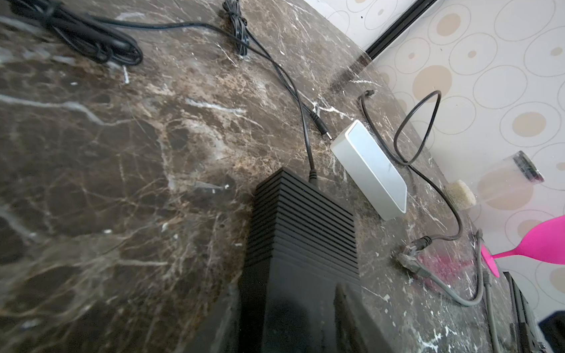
Prompt: Can you tell me whether the point at column 55, row 328 or the point at column 104, row 161 is closer to the camera?
Response: point at column 55, row 328

Prompt: How far away does the point at column 27, row 179 sit from the point where this was shot? Give it in millimeters. Number only.
Response: 81

Prompt: Give me the range from the camera to the point at column 220, row 113. Give it in millimeters. Number only.
Response: 158

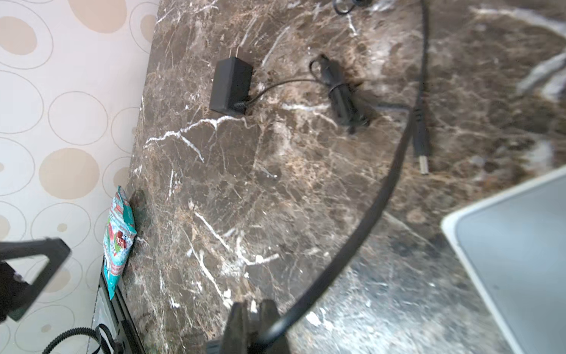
Prompt: Can you tell me whether the point at column 553, row 208 or the point at column 50, row 58 is closer to the camera?
Response: point at column 553, row 208

Prompt: How far away does the point at column 422, row 27 sit from the point where this was shot? Give it in millimeters. Number only.
Response: 156

Prompt: Give me the range from the camera to the point at column 86, row 63. Give it in millimeters. Number only.
Response: 475

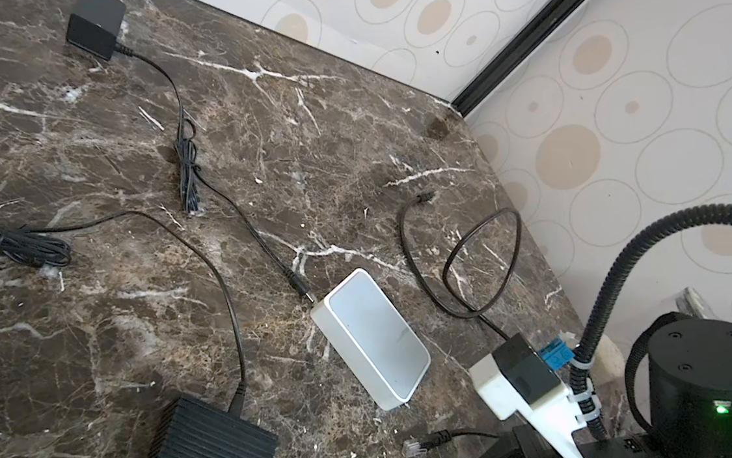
Prompt: Can you tell me whether the point at column 397, row 74 or the point at column 293, row 102 is closer to the camera?
Response: point at column 293, row 102

Prompt: How far away does the point at column 364, row 43 sit from the point where this was shot? Give it in millimeters. Number only.
Response: 725

Prompt: Give me the range from the camera to the point at column 274, row 423. Give it in millimeters. Number only.
Response: 288

